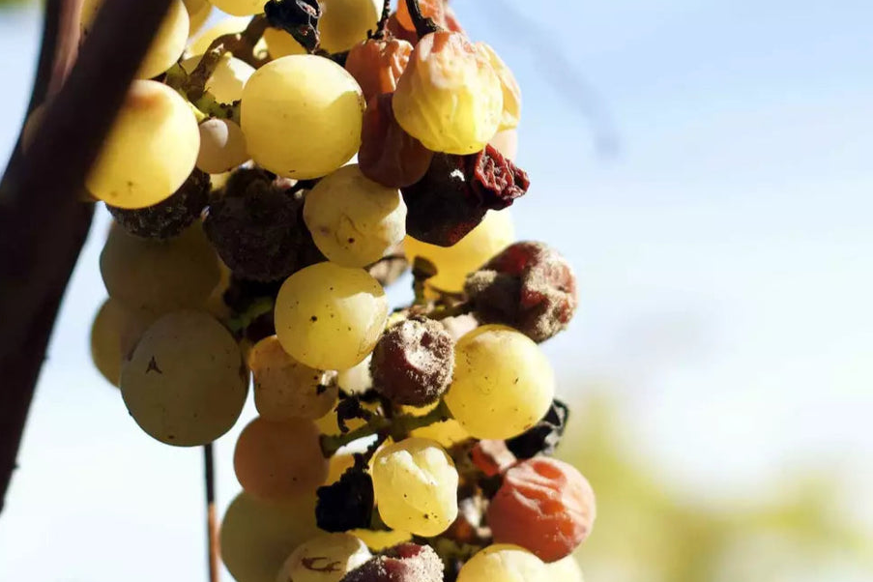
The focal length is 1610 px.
The yellow grape seen at (185,379) sits 18.8 cm from the camera.
The estimated distance from the spot at pixel (167,365) to the grape cluster seen at (305,272) is 2.0 cm.
The camera sees the grape cluster seen at (305,272) at a depth of 18.6 cm.
The real-world distance between the spot at pixel (441,476) and the yellow grape seen at (185,379) is approximately 3.2 cm.
In this image, the depth of the spot at pixel (167,365) is roughly 18.8 cm.
From the viewpoint of this photo, the spot at pixel (441,476) is 18.8 cm away.
The segment joining the spot at pixel (519,256) and the spot at pixel (398,134) has a length of 3.0 cm.
